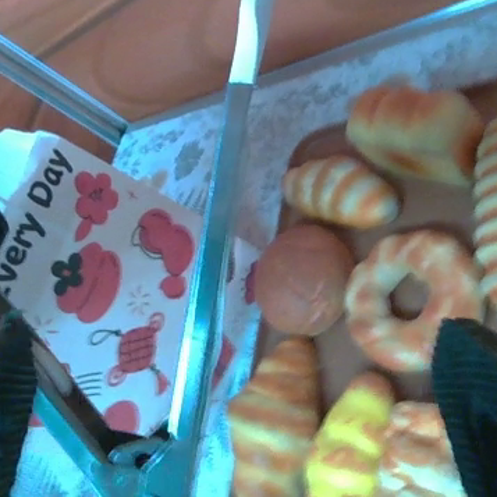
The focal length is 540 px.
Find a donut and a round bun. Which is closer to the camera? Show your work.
Donut: pixel (394, 343), depth ~ 37.7 cm
Round bun: pixel (304, 267), depth ~ 44.1 cm
Compare the depths: 37.7 < 44.1
Closer: donut
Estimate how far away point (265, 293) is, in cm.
45.8
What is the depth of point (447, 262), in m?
0.379
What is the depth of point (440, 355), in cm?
9.9
